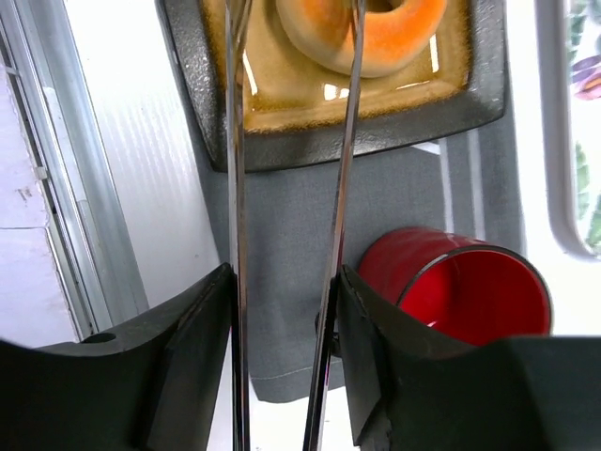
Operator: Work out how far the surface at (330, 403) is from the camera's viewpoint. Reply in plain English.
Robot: That's 27.3 centimeters.
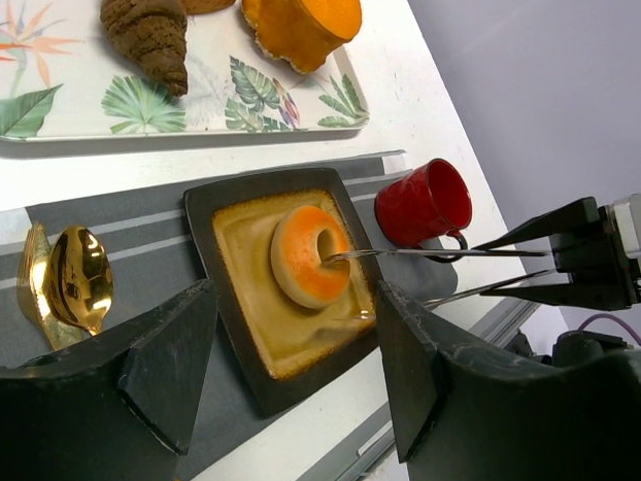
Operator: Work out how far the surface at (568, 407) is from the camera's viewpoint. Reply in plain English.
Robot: That's 4.5 centimeters.
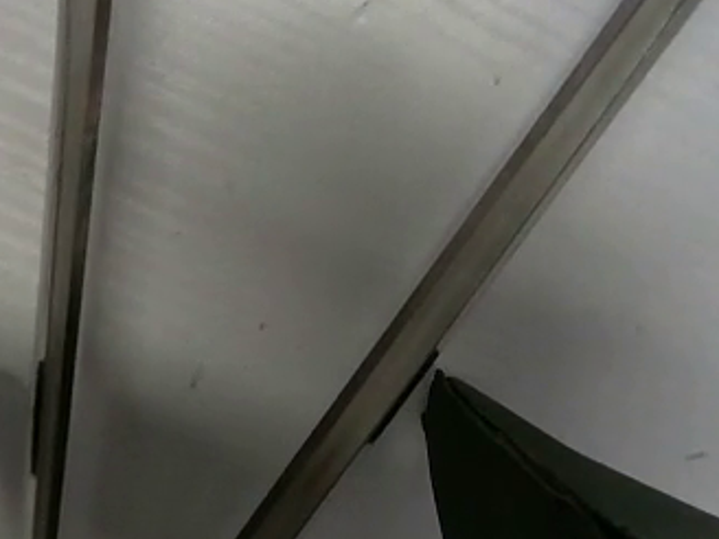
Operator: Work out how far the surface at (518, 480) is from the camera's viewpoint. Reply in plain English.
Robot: That's 10.8 centimeters.
